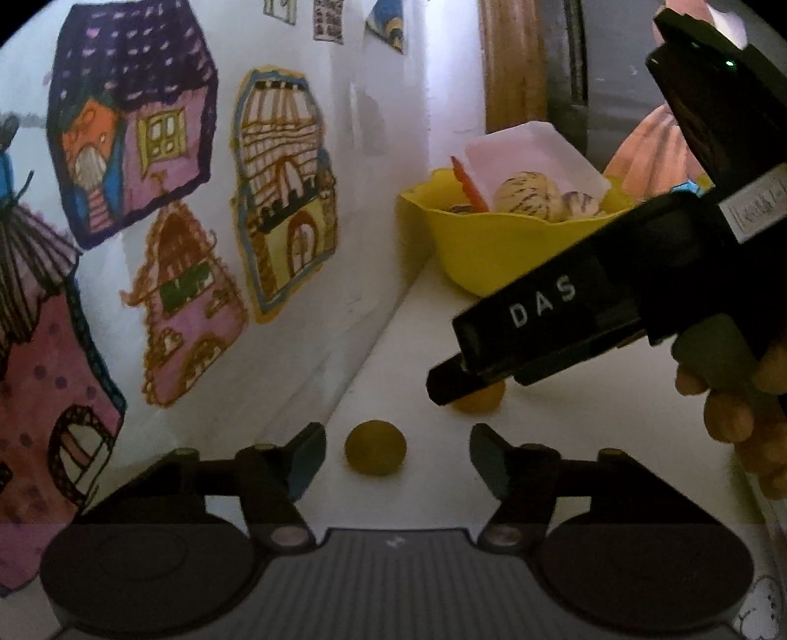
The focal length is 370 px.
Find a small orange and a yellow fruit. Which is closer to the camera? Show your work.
Small orange: pixel (485, 400), depth ≈ 20.0 cm
Yellow fruit: pixel (375, 447), depth ≈ 16.3 cm
Compare the depths: 16.3 < 20.0
Answer: yellow fruit
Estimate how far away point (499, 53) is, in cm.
30.7
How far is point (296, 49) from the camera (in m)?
0.124
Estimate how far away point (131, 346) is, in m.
0.073
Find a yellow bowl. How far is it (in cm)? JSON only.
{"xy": [485, 252], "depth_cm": 26.2}
